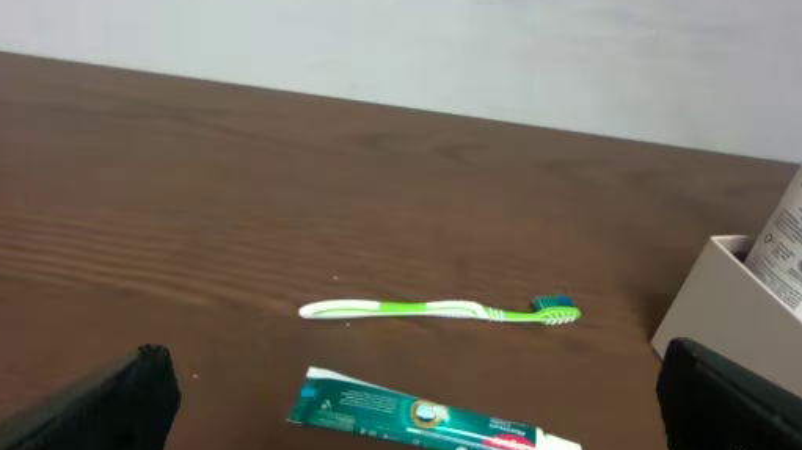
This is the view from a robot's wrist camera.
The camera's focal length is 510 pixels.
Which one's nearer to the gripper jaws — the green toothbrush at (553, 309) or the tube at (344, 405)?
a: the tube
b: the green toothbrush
a
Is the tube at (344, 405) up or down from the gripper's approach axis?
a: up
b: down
b
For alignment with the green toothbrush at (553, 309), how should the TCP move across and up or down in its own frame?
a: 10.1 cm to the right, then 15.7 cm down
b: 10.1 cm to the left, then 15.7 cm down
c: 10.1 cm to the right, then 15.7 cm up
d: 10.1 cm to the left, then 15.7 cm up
a
